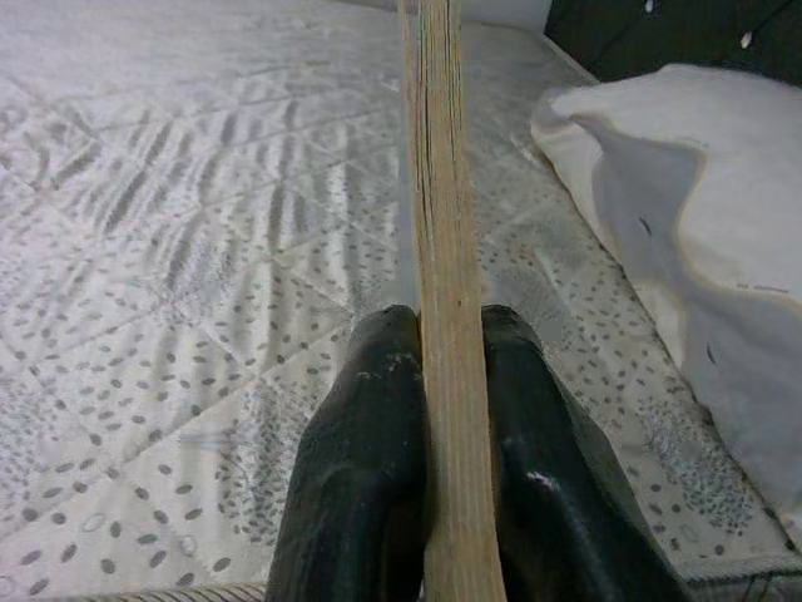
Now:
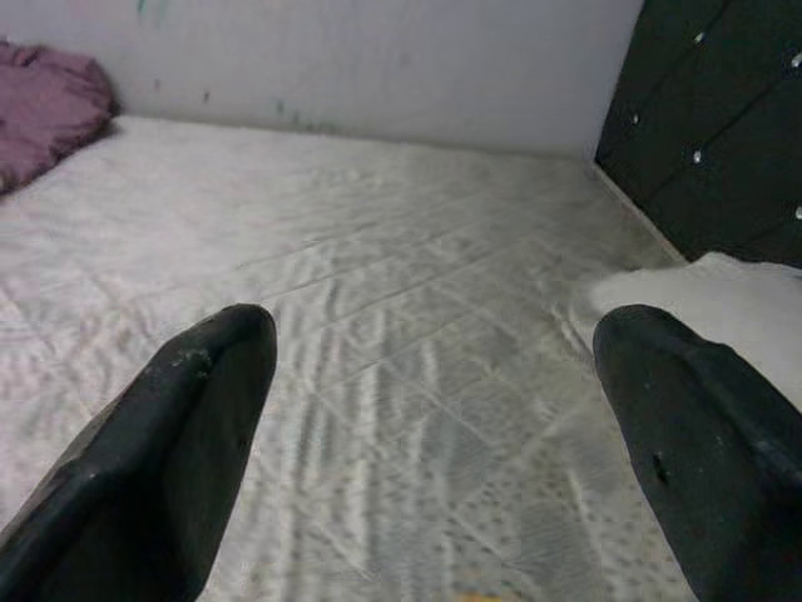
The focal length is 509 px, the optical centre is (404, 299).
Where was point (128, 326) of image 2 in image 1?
[60, 120]
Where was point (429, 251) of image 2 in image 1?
[385, 87]
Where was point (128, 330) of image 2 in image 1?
[60, 123]
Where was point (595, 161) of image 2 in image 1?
[545, 34]
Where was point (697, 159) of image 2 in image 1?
[649, 9]
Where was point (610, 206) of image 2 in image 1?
[561, 68]
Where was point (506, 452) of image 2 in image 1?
[478, 231]
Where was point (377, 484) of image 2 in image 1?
[355, 248]
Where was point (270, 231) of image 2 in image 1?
[213, 58]
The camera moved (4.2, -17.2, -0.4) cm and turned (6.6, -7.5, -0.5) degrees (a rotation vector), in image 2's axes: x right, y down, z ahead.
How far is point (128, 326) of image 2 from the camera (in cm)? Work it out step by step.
In image 1: (60, 120)
Lens distortion: small
With the camera's turn undone = (60, 120) rotated by (-6.6, 7.5, 0.5) degrees = (160, 192)
Disparity in y = 192 - 326 = -134 px
Pixels from centre = 192 - 299 = -107 px
Depth = (focal length × move down - pixels from centre × move ahead) / disparity = (509 × (-17.2) - (-107) × (-0.4)) / (-134) = (-8754.8 - 42.8) / (-134) = -8797.6 / (-134) = 65.7 cm
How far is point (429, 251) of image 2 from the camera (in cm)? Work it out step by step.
In image 1: (385, 87)
Lens distortion: small
With the camera's turn undone = (385, 87) rotated by (-6.6, 7.5, 0.5) degrees = (453, 152)
Disparity in y = 152 - 251 = -99 px
Pixels from centre = 152 - 299 = -147 px
Depth = (focal length × move down - pixels from centre × move ahead) / disparity = (509 × (-17.2) - (-147) × (-0.4)) / (-99) = (-8754.8 - 58.8) / (-99) = -8813.6 / (-99) = 89.0 cm
